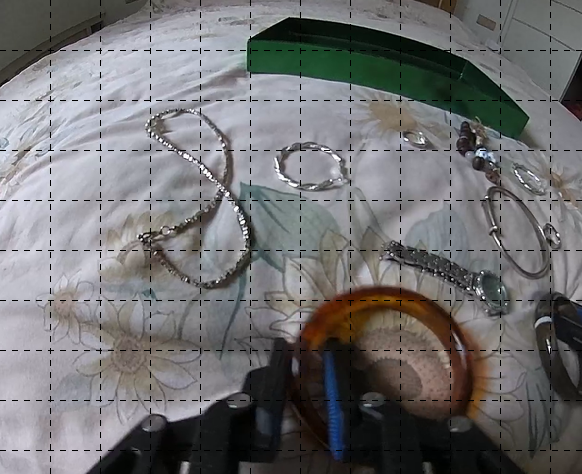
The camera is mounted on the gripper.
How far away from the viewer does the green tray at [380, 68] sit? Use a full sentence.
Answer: In this image, the depth of the green tray at [380, 68] is roughly 22.0 cm.
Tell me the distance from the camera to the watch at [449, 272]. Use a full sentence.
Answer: The depth at the watch at [449, 272] is 12.2 cm.
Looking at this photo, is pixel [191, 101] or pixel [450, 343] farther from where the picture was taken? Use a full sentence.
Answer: Depth comparison of pixel [191, 101] and pixel [450, 343]: the farther is pixel [191, 101].
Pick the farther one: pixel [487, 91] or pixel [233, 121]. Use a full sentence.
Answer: Between pixel [487, 91] and pixel [233, 121], the object deeper in the scene is pixel [487, 91].
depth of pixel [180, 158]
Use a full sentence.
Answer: Pixel [180, 158] lies at roughly 16.2 cm from the camera.
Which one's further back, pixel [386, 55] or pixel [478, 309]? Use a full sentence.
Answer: Given pixel [386, 55] and pixel [478, 309], the farther one from the lens is pixel [386, 55].
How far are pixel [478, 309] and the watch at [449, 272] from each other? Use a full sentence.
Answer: The straight-line distance between pixel [478, 309] and the watch at [449, 272] is 2.3 cm.
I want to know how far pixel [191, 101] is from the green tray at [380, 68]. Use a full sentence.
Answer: The 3D distance between pixel [191, 101] and the green tray at [380, 68] comes to 16.9 cm.
